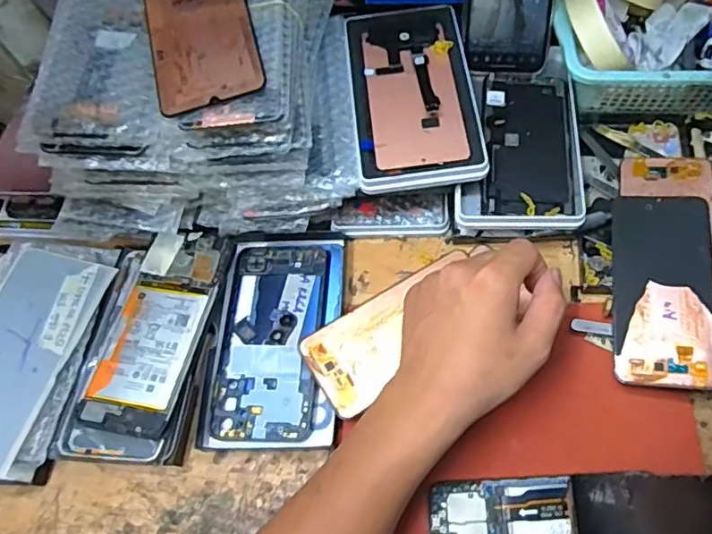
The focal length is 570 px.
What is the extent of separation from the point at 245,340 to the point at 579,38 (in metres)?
0.36

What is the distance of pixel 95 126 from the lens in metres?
0.41

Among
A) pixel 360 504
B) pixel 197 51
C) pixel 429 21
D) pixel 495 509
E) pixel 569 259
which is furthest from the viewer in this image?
pixel 429 21

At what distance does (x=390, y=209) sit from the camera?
476 millimetres

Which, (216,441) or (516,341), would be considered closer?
(516,341)

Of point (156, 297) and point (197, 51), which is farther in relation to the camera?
point (156, 297)

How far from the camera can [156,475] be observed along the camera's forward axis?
420 mm

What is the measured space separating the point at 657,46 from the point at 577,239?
0.18 metres

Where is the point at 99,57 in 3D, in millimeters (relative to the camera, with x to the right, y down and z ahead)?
(-178, -147, 426)

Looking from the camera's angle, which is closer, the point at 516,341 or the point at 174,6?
the point at 516,341

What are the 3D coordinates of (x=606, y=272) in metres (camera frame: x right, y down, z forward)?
(0.198, 0.004, 0.431)

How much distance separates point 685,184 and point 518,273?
195 mm

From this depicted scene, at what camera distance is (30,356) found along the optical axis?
449 mm

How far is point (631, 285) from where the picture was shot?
0.41 meters

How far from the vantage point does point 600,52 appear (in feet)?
1.48

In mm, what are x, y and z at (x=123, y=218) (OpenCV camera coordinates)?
(-177, -37, 463)

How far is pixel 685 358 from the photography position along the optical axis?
375 millimetres

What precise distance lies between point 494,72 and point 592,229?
0.535ft

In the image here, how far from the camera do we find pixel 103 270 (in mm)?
478

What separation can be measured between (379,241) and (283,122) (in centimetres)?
14.0

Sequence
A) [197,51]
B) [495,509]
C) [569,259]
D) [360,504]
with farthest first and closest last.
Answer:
[569,259] > [197,51] > [495,509] > [360,504]

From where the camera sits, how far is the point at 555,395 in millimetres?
402

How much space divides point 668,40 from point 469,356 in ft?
1.14
